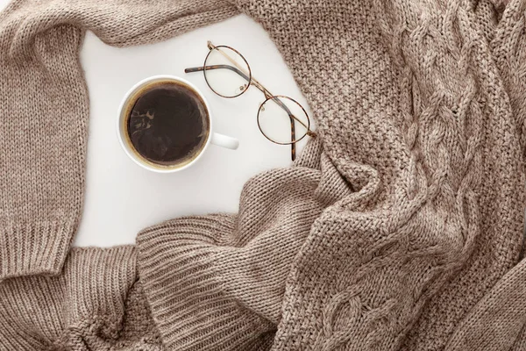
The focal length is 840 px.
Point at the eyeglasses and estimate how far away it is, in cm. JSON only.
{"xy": [270, 111], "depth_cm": 81.3}
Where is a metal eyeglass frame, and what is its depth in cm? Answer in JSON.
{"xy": [261, 88], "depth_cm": 81.2}
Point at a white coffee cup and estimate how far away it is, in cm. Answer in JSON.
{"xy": [155, 166], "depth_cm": 77.9}
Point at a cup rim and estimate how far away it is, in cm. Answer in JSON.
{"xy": [121, 117], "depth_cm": 77.1}
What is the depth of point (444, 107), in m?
0.771
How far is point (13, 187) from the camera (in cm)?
82.8
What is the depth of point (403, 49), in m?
0.786
